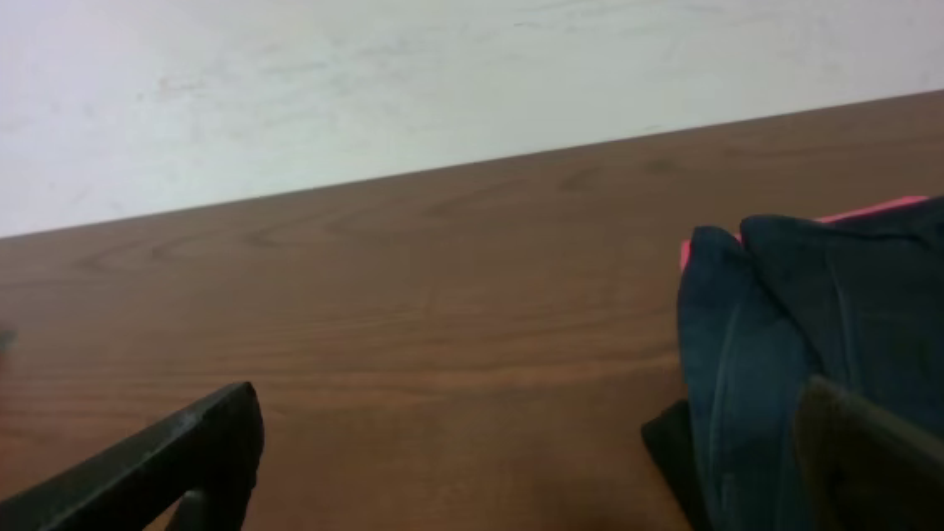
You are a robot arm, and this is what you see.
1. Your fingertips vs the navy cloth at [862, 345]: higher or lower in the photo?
In the photo, the fingertips appear lower than the navy cloth at [862, 345].
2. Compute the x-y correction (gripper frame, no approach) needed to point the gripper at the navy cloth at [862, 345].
The alignment correction needed for the navy cloth at [862, 345] in the gripper frame is 16.7 centimetres to the right and 9.3 centimetres down.
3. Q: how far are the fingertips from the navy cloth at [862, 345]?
The Euclidean distance from the gripper fingertips to the navy cloth at [862, 345] is 24.1 centimetres.
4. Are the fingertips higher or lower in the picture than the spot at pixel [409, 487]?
The fingertips are higher in the picture.
